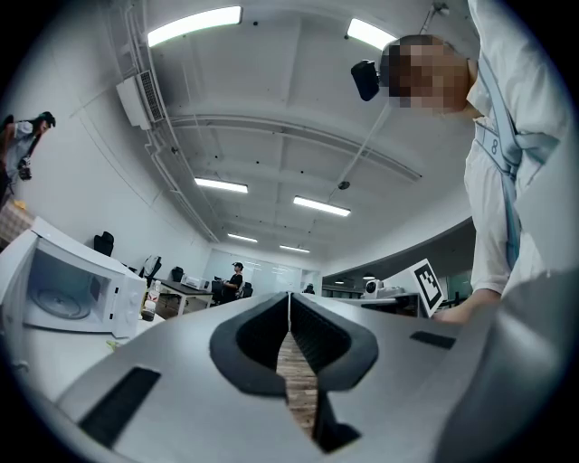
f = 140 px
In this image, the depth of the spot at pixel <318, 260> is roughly 6.02 m.
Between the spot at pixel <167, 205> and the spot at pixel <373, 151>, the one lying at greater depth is the spot at pixel <167, 205>.
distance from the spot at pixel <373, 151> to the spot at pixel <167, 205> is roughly 4.73 m
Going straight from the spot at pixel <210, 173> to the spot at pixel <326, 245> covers 5.44 m.
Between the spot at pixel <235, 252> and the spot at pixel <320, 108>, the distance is 5.54 m.
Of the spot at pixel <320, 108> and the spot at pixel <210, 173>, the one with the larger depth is the spot at pixel <210, 173>.
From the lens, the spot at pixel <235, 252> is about 5.50 m away.
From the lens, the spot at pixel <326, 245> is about 6.28 m away.
